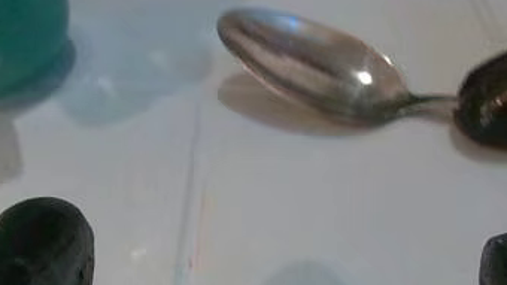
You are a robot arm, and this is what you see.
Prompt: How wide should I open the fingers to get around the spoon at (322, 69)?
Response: About 27 mm.

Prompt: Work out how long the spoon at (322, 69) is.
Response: I'd say 76 mm.

